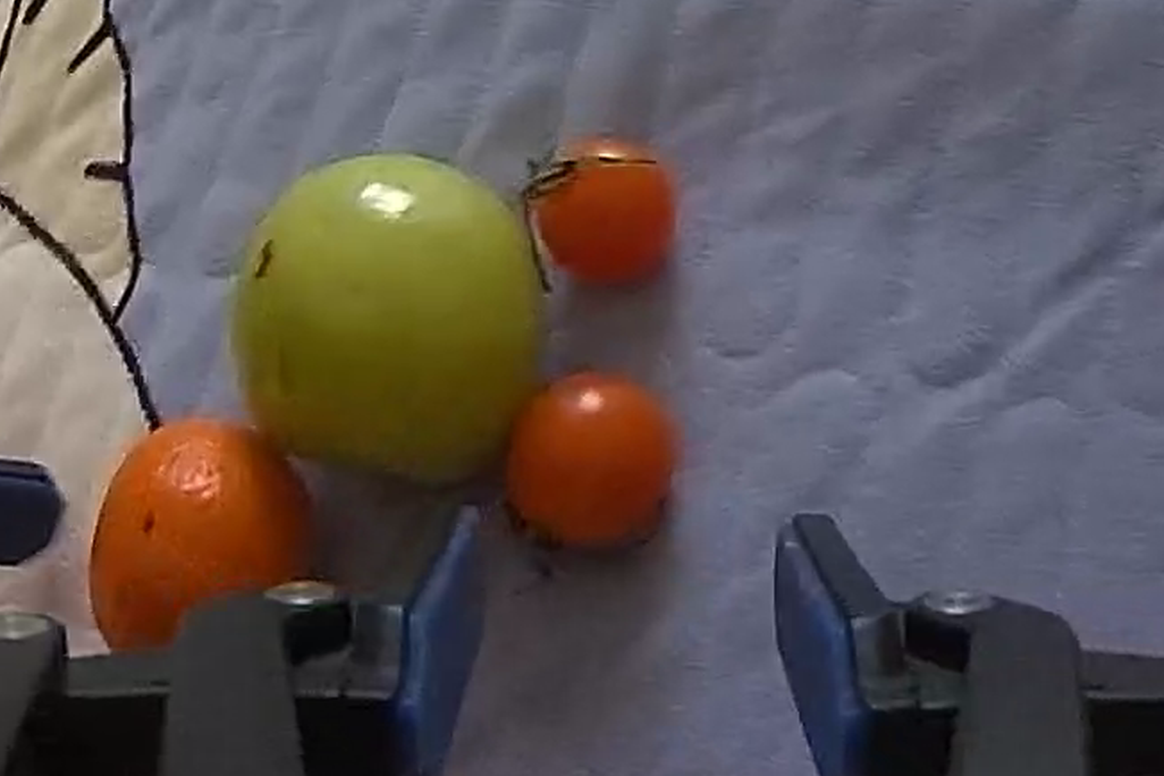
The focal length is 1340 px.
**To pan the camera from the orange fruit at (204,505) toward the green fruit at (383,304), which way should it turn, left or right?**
right

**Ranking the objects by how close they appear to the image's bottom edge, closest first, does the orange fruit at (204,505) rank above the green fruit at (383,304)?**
yes

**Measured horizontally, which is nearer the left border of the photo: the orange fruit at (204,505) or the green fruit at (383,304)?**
the orange fruit

